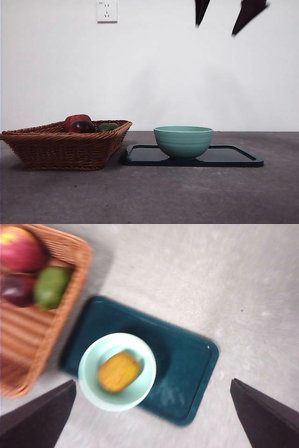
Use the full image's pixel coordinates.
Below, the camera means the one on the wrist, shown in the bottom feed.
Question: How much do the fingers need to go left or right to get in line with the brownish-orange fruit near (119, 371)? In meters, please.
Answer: left: 0.056

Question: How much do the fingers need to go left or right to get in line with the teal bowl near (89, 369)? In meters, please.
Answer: left: 0.106

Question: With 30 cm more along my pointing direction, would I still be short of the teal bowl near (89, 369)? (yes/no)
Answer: no

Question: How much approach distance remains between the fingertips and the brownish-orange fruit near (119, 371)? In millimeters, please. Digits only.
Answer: 197

